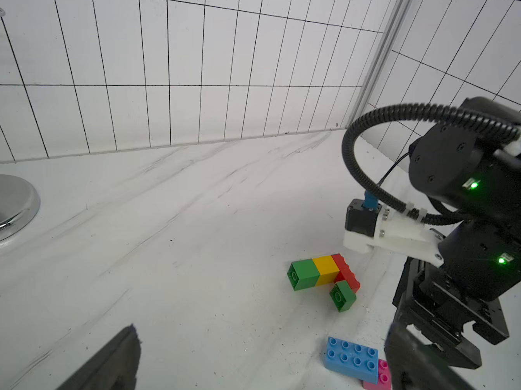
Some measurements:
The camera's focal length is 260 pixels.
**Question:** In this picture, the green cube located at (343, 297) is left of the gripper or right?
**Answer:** right

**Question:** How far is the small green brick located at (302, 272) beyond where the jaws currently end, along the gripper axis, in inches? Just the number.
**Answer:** 9.7

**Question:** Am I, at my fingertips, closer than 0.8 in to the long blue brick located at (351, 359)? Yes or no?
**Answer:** no

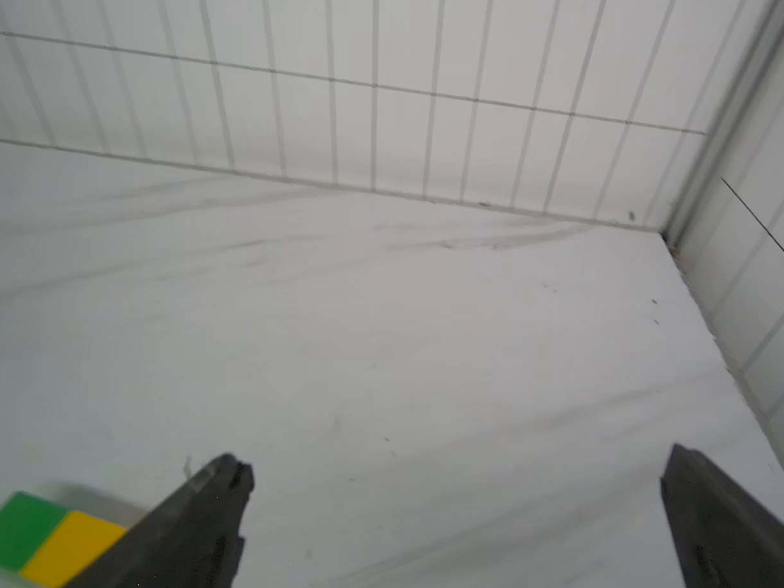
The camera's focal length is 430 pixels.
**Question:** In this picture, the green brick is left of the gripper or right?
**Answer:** left

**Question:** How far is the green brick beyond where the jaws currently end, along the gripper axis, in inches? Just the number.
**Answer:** 3.0

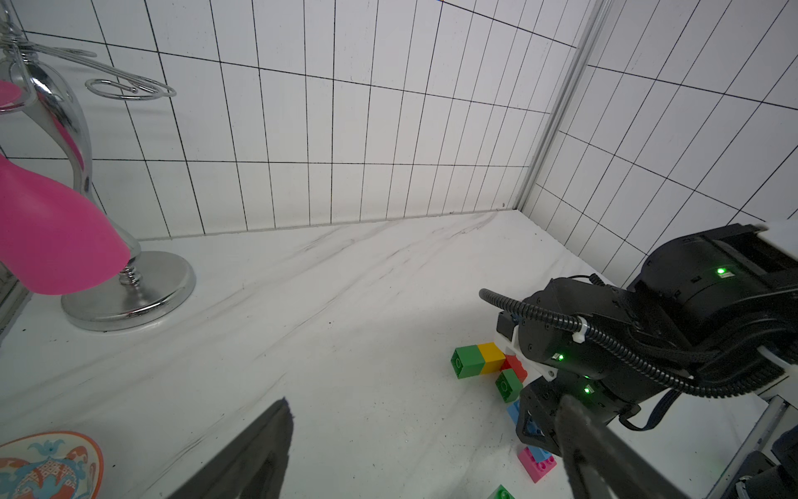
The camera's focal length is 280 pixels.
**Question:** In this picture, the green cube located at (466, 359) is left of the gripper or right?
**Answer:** right

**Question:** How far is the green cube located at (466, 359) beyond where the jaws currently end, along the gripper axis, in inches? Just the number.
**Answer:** 9.6

